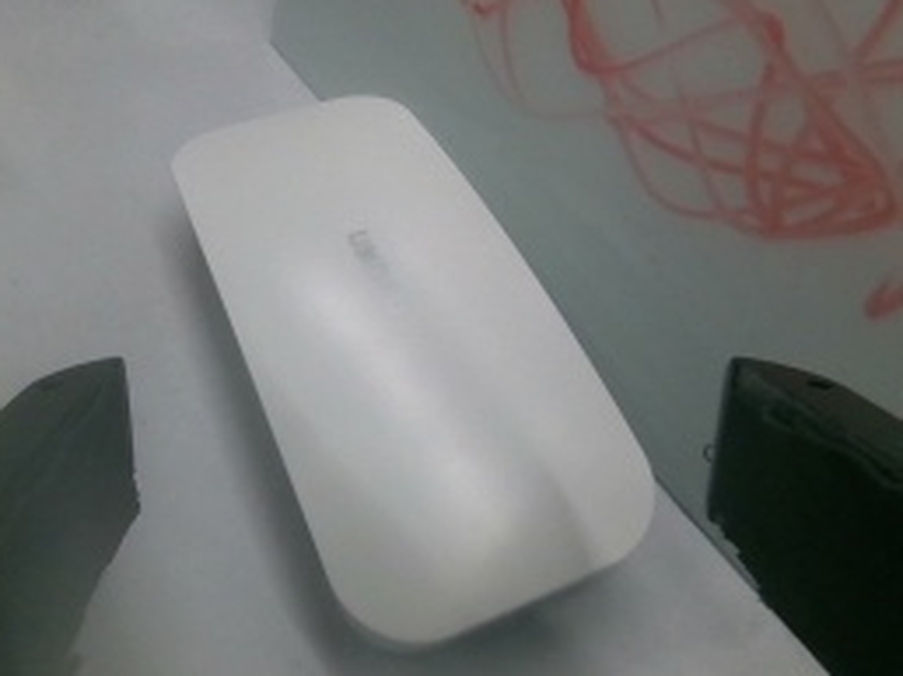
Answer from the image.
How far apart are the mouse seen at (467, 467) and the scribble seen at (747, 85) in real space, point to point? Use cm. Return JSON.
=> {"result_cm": 8.1}
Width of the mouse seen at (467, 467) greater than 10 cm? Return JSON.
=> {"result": false}
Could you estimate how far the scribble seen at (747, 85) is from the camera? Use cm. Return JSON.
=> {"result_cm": 12.8}
